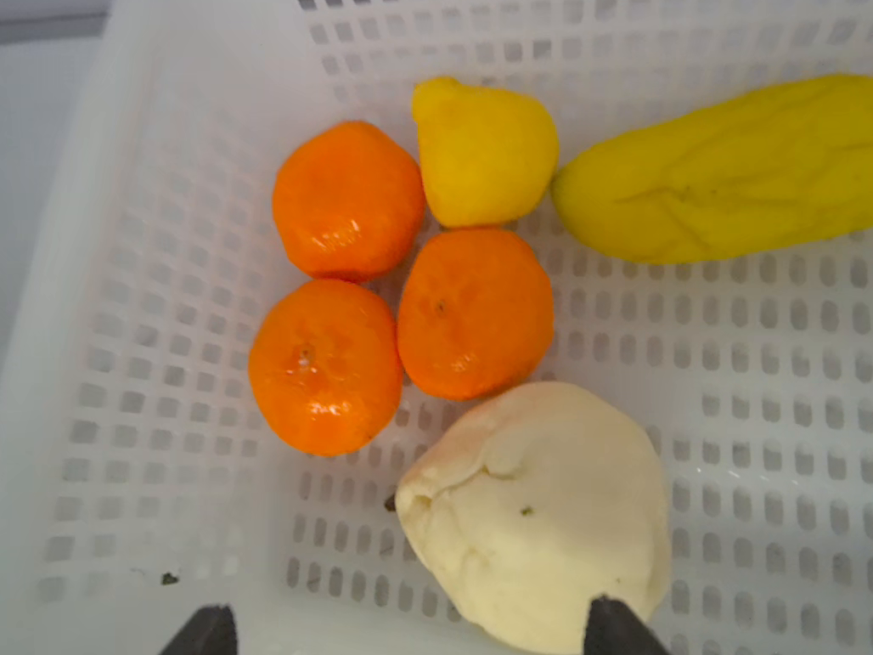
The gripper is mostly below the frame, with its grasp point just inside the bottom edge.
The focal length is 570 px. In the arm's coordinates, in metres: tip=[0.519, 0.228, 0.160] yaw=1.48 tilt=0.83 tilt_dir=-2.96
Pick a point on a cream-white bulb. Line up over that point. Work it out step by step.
Cream-white bulb: pixel (534, 510)
Spot straight below the gripper: (470, 582)
Error right in the picture ≈ 0.019 m
Error up in the picture ≈ 0.018 m
Picture right, in the arm's axes = (cos(yaw), sin(yaw)) = (cos(1.48), sin(1.48)) = (0.091, 0.996)
Picture up, in the arm's axes = (-sin(yaw), cos(yaw)) = (-0.996, 0.091)
Move = error right * picture right + error up * picture up = 0.019 * (0.091, 0.996) + 0.018 * (-0.996, 0.091) = (-0.016, 0.021) m
New position = tip + move = (0.519, 0.228) + (-0.016, 0.021) = (0.503, 0.249) m
Distance to move = sqrt((-0.016)^2 + 0.021^2) = 0.026 m
Lined up to begin with (within 0.02 m)? 0.026 >= 0.02, so no
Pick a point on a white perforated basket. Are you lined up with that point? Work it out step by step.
White perforated basket: pixel (836, 431)
Spot straight below the gripper: (470, 582)
Error right in the picture ≈ 0.118 m
Error up in the picture ≈ 0.041 m
Picture right, in the arm's axes = (cos(yaw), sin(yaw)) = (cos(1.48), sin(1.48)) = (0.091, 0.996)
Picture up, in the arm's axes = (-sin(yaw), cos(yaw)) = (-0.996, 0.091)
Move = error right * picture right + error up * picture up = 0.118 * (0.091, 0.996) + 0.041 * (-0.996, 0.091) = (-0.030, 0.121) m
New position = tip + move = (0.519, 0.228) + (-0.030, 0.121) = (0.489, 0.349) m
Distance to move = sqrt((-0.030)^2 + 0.121^2) = 0.125 m
Lined up (within 0.02 m)? 0.125 >= 0.02, so no
